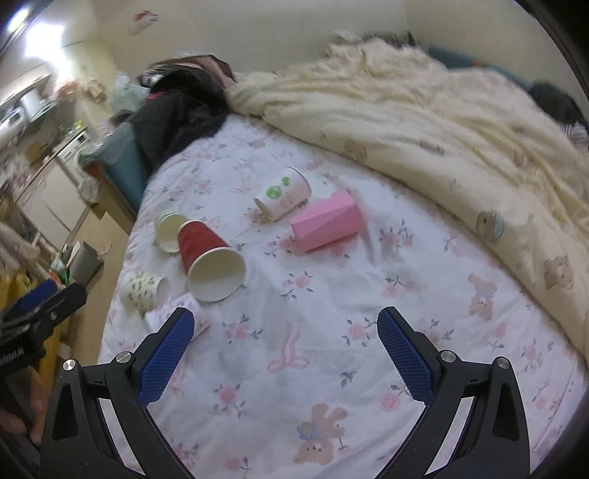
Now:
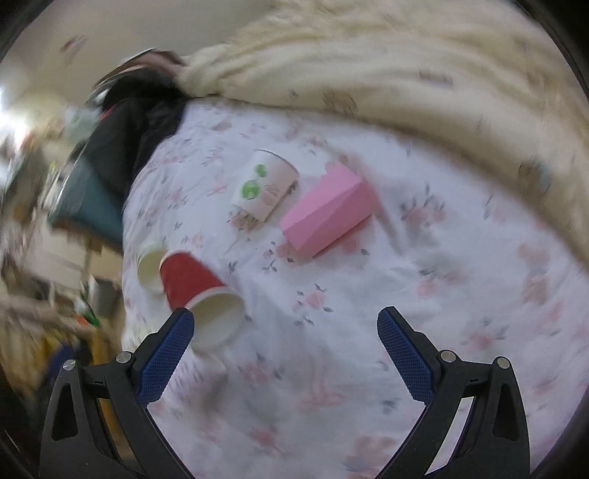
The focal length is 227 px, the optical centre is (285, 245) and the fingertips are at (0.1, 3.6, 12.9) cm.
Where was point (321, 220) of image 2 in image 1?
[322, 223]
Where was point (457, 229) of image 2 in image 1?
[421, 253]
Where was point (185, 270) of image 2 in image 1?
[204, 234]
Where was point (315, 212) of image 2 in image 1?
[319, 216]
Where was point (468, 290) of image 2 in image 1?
[422, 297]
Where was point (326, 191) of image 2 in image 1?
[330, 205]
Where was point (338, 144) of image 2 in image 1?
[345, 180]
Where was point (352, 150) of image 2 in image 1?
[355, 187]
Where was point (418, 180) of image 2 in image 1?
[397, 216]
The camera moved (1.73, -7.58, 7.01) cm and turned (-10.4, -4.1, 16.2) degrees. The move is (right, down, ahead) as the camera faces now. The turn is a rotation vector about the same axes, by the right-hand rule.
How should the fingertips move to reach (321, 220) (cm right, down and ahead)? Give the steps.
Same point in image 1: (322, 223)
Lens distortion: small
Without the rotation = (322, 223) rotated by (10.4, 4.1, -16.2) degrees = (326, 168)
Disparity in y = 168 - 220 = -52 px
Pixels from centre = 168 - 245 = -77 px
Depth = (focal length · move down - pixels from centre · move ahead) / disparity = (227 · (-7.58) - (-77) · 7.01) / (-52) = (-1720.66 - (-539.77)) / (-52) = -1180.89 / (-52) = 22.7 cm
Right of the camera = (x - centre x) · depth / focal length = (321 - 285) · 22.7 / 227 = 3.6 cm
Down from the camera = (y - centre y) · depth / focal length = (220 - 245) · 22.7 / 227 = -2.5 cm
From the fingertips = (right, down, depth) - fingertips = (3.6, -2.5, 22.7) - (0.1, 3.6, 12.9) = (3.5, -6.1, 9.8) cm
Between the fingers? no
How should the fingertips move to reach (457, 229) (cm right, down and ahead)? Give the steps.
Same point in image 1: (421, 253)
Lens distortion: large, but it has little effect on this depth
Without the rotation = (421, 253) rotated by (10.4, 4.1, -16.2) degrees = (438, 168)
Disparity in y = 168 - 229 = -61 px
Pixels from centre = 168 - 245 = -77 px
Depth = (focal length · move down - pixels from centre · move ahead) / disparity = (227 · (-7.58) - (-77) · 7.01) / (-61) = (-1720.66 - (-539.77)) / (-61) = -1180.89 / (-61) = 19.4 cm
Right of the camera ≈ 18.8 cm
Down from the camera ≈ -1.7 cm
From the fingertips = (right, down, depth) - fingertips = (18.8, -1.7, 19.4) - (0.1, 3.6, 12.9) = (18.7, -5.3, 6.5) cm
Between the fingers? no
